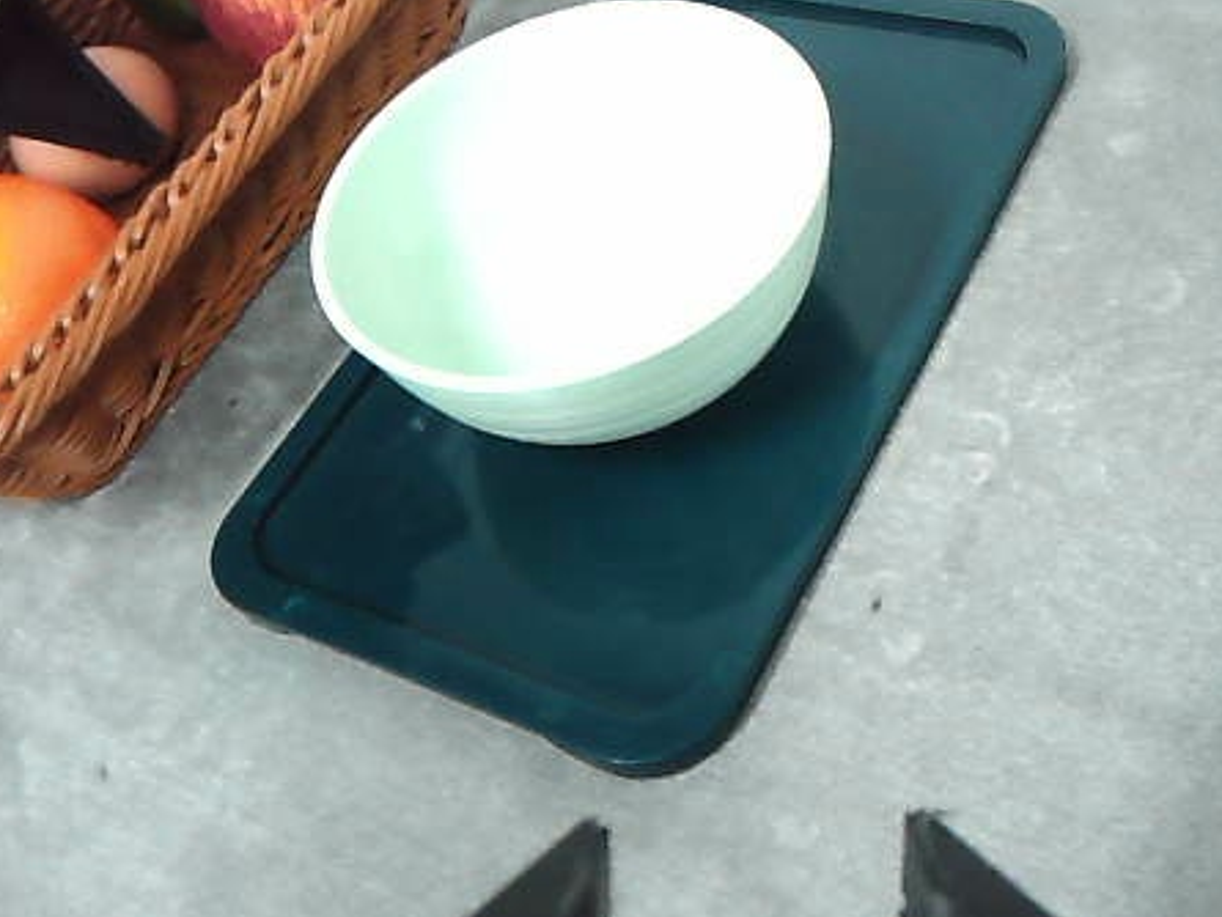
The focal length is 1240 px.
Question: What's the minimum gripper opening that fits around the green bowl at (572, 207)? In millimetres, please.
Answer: 131 millimetres.

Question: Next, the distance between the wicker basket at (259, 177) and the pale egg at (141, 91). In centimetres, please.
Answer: 6.4 centimetres.

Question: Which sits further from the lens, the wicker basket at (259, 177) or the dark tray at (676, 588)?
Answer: The wicker basket.

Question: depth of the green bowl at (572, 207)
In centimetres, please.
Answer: 36.3 centimetres.

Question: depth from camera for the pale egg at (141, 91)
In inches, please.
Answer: 15.9 inches.

